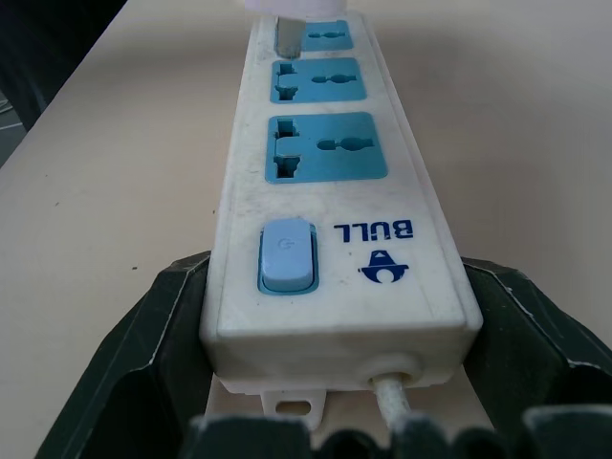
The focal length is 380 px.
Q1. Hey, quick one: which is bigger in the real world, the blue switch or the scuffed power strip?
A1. The scuffed power strip

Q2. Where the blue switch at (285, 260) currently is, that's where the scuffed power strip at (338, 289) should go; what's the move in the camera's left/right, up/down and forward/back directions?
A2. Left: 11 mm, up: 6 mm, forward: 2 mm

